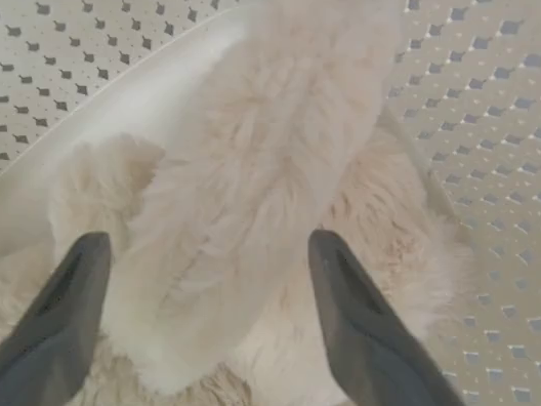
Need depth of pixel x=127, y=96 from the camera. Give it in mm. Pixel x=127, y=96 sits 251 mm from the camera.
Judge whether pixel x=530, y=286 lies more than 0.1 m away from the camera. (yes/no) yes
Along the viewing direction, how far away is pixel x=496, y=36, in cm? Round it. In this image, the depth of pixel x=496, y=36 is roughly 18 cm.
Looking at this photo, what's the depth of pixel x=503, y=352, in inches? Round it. Looking through the camera, pixel x=503, y=352 is about 8 in away.
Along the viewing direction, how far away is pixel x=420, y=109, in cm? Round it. The distance from the camera to pixel x=420, y=109 is 24 cm.
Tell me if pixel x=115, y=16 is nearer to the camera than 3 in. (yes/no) no
